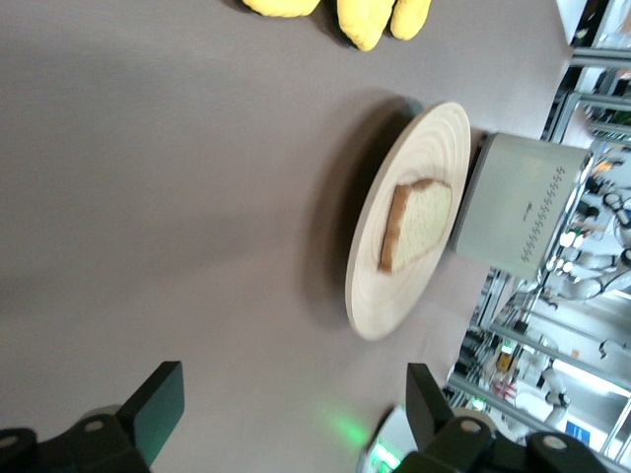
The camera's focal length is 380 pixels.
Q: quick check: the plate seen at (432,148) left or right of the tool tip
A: Easy: right.
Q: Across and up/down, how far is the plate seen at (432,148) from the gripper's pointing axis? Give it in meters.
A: It's 0.150 meters to the right and 0.149 meters up in the gripper's frame.
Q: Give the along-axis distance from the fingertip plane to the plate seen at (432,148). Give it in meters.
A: About 0.321 meters.
